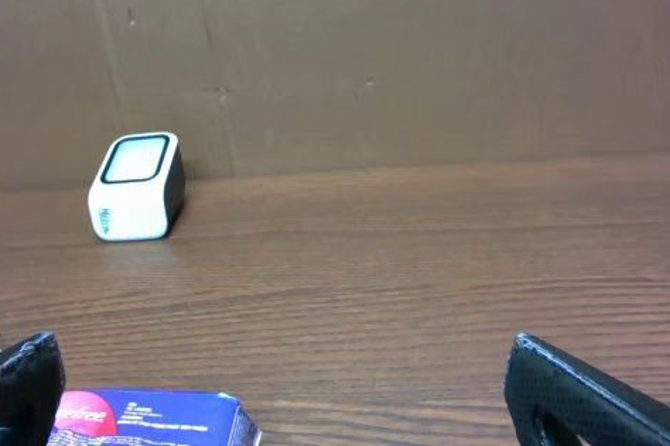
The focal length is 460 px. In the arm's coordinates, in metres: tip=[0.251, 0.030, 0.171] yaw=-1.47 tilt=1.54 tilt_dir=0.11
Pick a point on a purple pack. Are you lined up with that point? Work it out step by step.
Purple pack: at (105, 417)
Where the gripper would land if lowered straight down: below the picture
Error right in the picture ~ -0.108 m
Error up in the picture ~ 0.088 m
Picture right, in the arm's axes = (cos(yaw), sin(yaw)) = (cos(-1.47), sin(-1.47)) = (0.101, -0.995)
Picture up, in the arm's axes = (-sin(yaw), cos(yaw)) = (0.995, 0.101)
Move = error right * picture right + error up * picture up = -0.108 * (0.101, -0.995) + 0.088 * (0.995, 0.101) = (0.077, 0.116) m
Goal = tip + move = (0.251, 0.030) + (0.077, 0.116) = (0.328, 0.146) m
Distance to move = sqrt(0.077**2 + 0.116**2) = 0.139 m
Lined up (within 0.02 m)? 0.139 >= 0.02, so no
